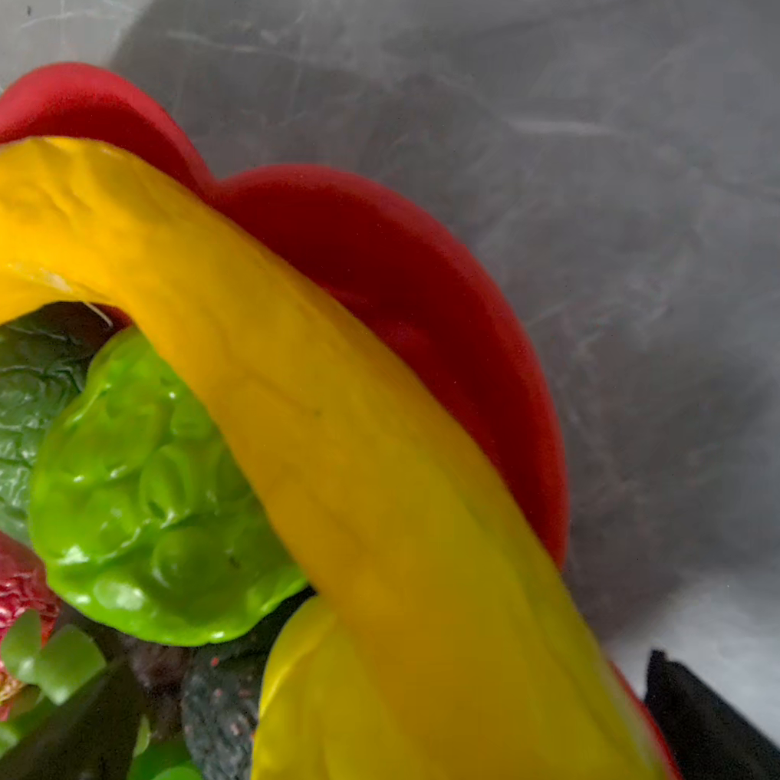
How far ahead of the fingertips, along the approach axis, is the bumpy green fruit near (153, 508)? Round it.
1 cm
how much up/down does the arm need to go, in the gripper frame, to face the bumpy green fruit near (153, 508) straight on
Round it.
up by 3 cm
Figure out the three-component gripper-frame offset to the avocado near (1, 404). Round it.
left by 9 cm, up by 3 cm, forward by 5 cm
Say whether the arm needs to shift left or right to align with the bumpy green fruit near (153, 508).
left
